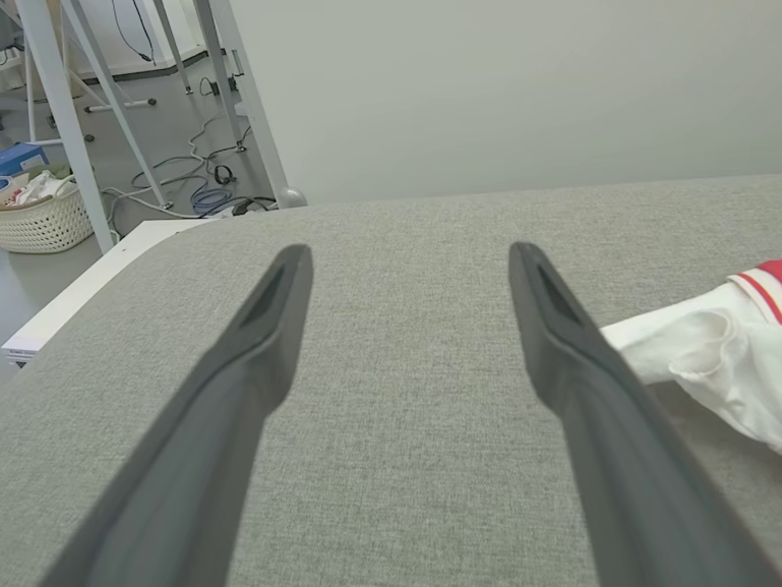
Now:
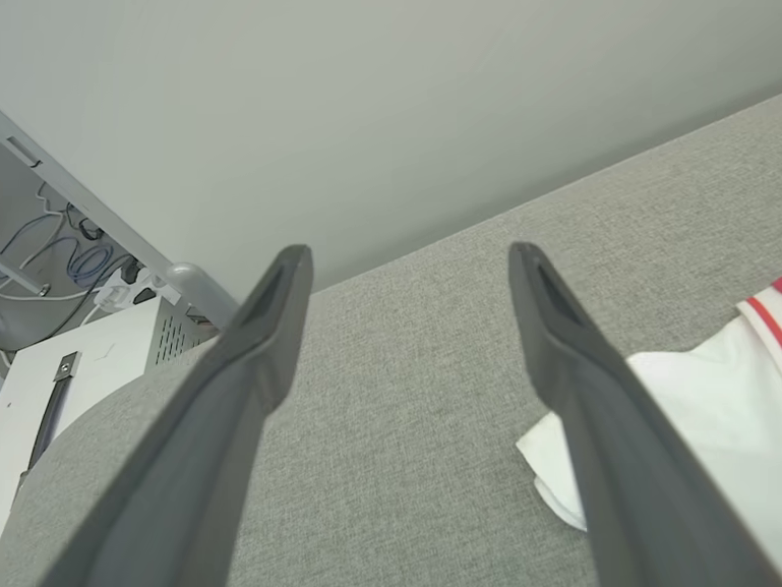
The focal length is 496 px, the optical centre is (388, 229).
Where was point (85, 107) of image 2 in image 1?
[288, 47]
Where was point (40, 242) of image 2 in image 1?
[178, 173]
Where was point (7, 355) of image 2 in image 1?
[119, 237]
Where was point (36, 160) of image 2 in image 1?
[240, 72]
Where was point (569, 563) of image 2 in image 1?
[481, 309]
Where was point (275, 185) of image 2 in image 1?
[384, 152]
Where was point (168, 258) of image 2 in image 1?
[287, 181]
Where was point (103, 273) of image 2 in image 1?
[216, 207]
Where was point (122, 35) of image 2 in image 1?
[333, 7]
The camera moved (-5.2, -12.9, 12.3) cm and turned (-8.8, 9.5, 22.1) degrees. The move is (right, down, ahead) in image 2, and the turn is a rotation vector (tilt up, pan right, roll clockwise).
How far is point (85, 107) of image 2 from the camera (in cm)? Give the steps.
Same point in image 1: (288, 47)
Lens distortion: small
Without the rotation = (288, 47) rotated by (8.8, -9.5, -22.1) degrees = (104, 18)
Disparity in y = 18 - 107 = -89 px
Pixels from centre = 18 - 229 = -211 px
Depth = (focal length * move down - pixels from centre * move ahead) / disparity = (496 * (-12.9) - (-211) * 12.3) / (-89) = (-6398.4 - (-2595.3)) / (-89) = -3803.1 / (-89) = 42.7 cm
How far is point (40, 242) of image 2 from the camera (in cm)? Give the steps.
Same point in image 1: (178, 173)
Lens distortion: small
Without the rotation = (178, 173) rotated by (8.8, -9.5, -22.1) degrees = (48, 197)
Disparity in y = 197 - 242 = -45 px
Pixels from centre = 197 - 229 = -32 px
Depth = (focal length * move down - pixels from centre * move ahead) / disparity = (496 * (-12.9) - (-32) * 12.3) / (-45) = (-6398.4 - (-393.6)) / (-45) = -6004.8 / (-45) = 133.4 cm
